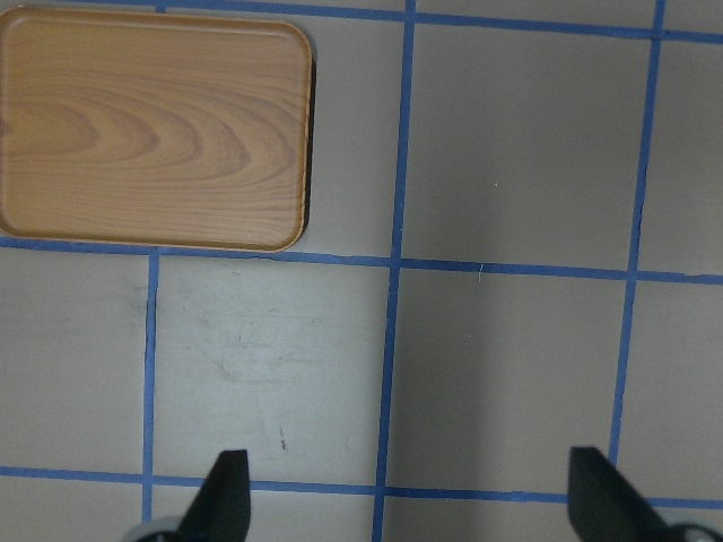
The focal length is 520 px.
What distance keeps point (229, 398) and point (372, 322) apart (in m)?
0.17

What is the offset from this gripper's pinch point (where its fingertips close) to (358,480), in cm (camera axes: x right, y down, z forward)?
(-2.0, 16.0, 38.3)

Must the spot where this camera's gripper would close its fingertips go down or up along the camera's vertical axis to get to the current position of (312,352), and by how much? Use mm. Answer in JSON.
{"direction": "down", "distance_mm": 26}

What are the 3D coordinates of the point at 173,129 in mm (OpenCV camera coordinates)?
(-189, -138, 512)

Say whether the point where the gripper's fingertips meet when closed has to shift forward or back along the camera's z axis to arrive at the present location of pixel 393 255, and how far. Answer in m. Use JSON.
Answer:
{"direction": "forward", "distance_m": 0.365}

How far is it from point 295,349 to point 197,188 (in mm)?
188

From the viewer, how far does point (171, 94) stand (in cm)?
50.9

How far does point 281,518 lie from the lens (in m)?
0.55

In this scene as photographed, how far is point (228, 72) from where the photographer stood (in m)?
0.51

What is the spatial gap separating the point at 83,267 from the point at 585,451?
51.5 centimetres

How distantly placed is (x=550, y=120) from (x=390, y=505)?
426 millimetres

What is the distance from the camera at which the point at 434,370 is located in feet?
1.76

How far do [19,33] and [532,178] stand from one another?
1.706ft

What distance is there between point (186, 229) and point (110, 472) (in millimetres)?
265

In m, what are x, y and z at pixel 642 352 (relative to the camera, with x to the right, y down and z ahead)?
(0.284, 0.085, 0.537)

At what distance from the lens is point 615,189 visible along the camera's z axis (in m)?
0.52

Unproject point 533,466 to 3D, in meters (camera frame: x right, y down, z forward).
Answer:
(0.175, 0.206, 0.545)

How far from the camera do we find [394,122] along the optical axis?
515 millimetres

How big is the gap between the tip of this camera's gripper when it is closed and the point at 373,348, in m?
0.37

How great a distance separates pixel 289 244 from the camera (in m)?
0.52

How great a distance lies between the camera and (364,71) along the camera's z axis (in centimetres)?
51.1

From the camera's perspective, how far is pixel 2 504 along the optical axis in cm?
54.0
